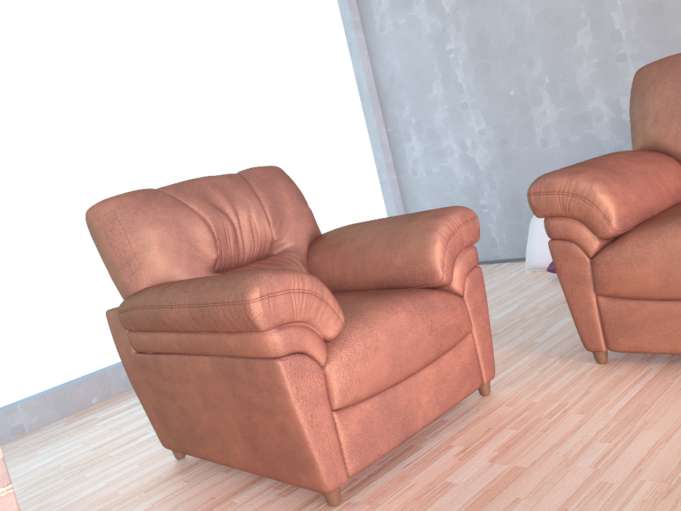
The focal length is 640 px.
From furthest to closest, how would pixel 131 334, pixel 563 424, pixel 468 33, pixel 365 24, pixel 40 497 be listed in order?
pixel 365 24
pixel 468 33
pixel 40 497
pixel 131 334
pixel 563 424

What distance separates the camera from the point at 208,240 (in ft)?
7.01

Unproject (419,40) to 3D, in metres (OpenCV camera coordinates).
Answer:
(0.54, -1.47, 4.38)

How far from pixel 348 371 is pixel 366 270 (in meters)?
0.57

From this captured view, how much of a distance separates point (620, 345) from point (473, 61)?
259cm

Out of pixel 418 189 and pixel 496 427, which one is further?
pixel 418 189

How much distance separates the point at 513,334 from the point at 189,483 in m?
1.43

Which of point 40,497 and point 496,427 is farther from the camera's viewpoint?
point 40,497

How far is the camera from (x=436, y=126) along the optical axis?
14.6 ft

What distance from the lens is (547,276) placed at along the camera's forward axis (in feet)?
11.8

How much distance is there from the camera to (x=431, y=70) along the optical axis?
14.3ft

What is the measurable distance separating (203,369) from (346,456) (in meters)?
0.46

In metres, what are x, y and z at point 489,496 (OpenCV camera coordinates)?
(0.35, 0.56, 1.50)

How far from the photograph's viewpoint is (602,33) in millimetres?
3520

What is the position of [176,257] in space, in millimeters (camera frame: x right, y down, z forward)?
(-523, 7, 2058)

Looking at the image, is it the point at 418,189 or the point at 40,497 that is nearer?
the point at 40,497

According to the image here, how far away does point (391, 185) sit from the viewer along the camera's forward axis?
15.7ft

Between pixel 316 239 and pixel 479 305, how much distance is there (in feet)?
2.36

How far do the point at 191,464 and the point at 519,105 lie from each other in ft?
9.61

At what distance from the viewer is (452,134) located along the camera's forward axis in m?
4.38

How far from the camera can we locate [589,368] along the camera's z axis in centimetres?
212

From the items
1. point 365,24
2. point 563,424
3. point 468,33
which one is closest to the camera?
point 563,424

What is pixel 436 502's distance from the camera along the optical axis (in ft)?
5.02
